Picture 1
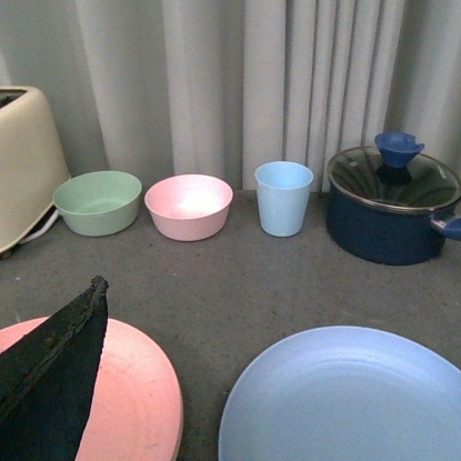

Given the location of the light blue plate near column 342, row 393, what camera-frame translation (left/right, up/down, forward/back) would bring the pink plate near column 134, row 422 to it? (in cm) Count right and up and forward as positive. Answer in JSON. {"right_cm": 17.2, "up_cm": 0.9, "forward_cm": 3.3}
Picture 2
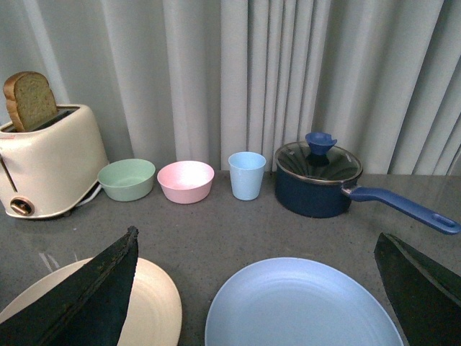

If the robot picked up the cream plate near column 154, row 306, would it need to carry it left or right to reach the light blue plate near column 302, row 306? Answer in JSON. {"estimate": "right"}
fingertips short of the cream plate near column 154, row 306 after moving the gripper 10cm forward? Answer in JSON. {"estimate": true}
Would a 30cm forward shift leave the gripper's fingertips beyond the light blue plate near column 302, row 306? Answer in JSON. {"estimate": true}
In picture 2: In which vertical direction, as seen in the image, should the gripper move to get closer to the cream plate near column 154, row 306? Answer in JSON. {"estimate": "down"}
